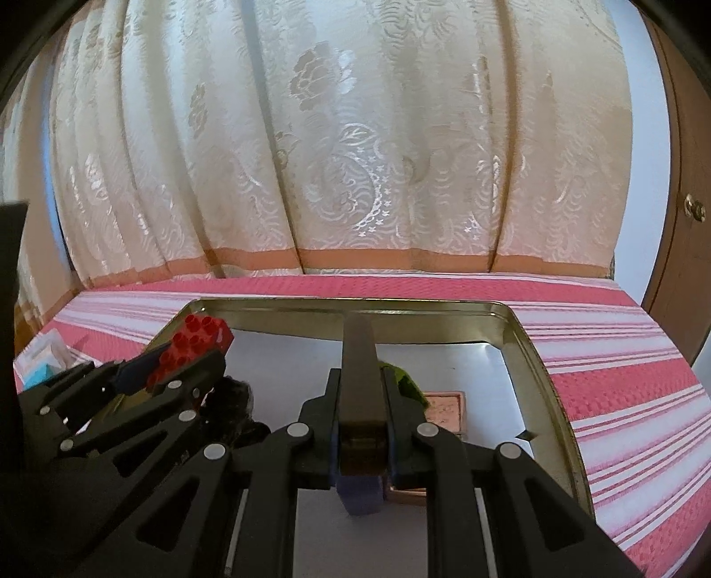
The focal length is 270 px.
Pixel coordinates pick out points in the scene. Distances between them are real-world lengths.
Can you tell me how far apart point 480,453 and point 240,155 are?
0.361 m

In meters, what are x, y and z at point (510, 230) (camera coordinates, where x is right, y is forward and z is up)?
(0.201, 0.311, 0.100)

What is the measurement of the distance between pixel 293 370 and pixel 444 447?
16.7cm

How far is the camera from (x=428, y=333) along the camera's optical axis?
225 millimetres

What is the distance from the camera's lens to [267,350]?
23.2cm

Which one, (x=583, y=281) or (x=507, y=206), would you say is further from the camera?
(x=583, y=281)

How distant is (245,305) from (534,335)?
0.288m

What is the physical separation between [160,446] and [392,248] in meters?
0.334

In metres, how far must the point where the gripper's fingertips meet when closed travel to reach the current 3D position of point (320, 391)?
0.078

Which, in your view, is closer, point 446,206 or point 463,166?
point 463,166

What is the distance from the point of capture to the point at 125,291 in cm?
38.8

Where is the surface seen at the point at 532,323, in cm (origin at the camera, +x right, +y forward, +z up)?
(19.0, 25.5, -1.9)

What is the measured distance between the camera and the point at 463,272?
36.0 centimetres

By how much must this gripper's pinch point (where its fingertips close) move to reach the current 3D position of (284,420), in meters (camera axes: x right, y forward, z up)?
(-0.053, 0.045, -0.043)

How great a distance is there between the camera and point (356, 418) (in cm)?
8.0

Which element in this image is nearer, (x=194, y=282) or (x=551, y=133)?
(x=551, y=133)

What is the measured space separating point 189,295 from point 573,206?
1.878ft

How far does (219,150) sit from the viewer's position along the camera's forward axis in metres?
0.279

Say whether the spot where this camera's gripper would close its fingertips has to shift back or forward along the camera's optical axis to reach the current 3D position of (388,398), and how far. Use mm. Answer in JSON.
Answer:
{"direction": "back", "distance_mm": 34}

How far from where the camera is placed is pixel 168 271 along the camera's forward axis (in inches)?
15.41

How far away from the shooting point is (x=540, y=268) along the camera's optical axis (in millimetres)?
342

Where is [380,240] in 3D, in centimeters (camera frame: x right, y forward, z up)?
(2.8, 34.8, 8.5)

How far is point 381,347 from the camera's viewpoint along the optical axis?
9.10 inches

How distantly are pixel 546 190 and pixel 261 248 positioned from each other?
0.399m

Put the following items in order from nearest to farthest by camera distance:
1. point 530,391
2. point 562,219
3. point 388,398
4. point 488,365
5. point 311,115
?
point 388,398 < point 530,391 < point 488,365 < point 311,115 < point 562,219

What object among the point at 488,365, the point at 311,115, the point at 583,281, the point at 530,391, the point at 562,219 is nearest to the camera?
the point at 530,391

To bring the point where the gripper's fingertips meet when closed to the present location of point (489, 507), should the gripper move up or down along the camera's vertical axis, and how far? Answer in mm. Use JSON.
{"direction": "down", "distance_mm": 21}
